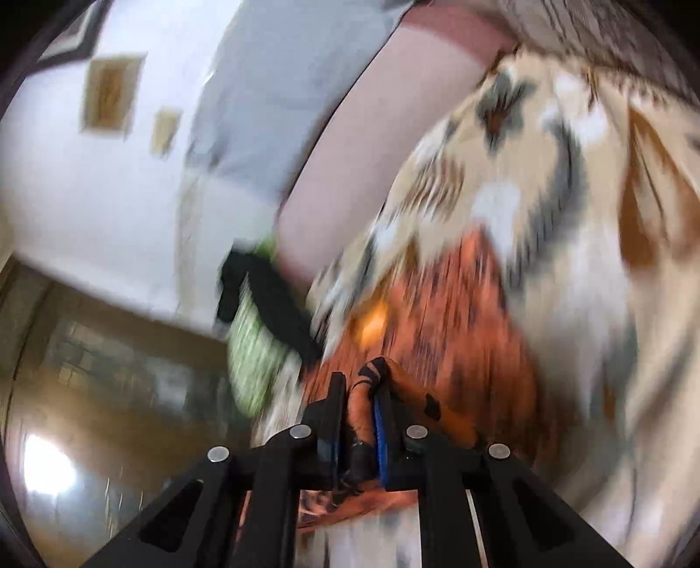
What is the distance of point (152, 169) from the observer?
0.69 metres

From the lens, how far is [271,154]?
58.3cm

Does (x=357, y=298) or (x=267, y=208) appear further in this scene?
(x=267, y=208)

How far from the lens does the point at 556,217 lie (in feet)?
0.63

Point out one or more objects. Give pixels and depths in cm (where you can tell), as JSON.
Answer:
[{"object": "orange garment", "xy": [437, 315]}, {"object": "patterned bedspread", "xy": [568, 244], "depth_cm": 17.8}]

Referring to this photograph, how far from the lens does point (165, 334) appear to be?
4.033 ft

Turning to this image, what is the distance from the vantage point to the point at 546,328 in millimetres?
186

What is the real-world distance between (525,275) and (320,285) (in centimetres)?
52.3

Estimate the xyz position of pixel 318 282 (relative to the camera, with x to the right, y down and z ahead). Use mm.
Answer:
(-93, -62, 692)

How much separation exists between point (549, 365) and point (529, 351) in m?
0.02

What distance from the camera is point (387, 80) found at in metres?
0.36

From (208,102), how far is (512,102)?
2.294ft

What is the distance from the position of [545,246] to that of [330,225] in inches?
18.64

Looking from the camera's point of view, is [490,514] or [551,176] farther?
[551,176]

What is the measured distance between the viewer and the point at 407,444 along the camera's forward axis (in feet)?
0.23

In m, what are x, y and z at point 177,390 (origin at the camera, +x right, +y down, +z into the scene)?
(-0.925, 0.442, 1.138)

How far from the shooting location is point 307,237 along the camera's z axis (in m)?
0.64

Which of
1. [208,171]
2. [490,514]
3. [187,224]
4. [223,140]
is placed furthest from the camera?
[187,224]
